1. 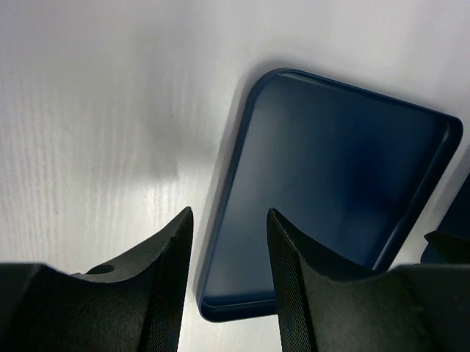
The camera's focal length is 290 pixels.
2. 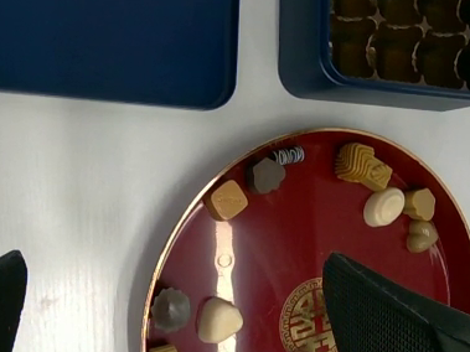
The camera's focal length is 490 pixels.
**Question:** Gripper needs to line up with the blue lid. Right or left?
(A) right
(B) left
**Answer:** (B) left

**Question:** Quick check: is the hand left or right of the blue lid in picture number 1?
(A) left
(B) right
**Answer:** (A) left

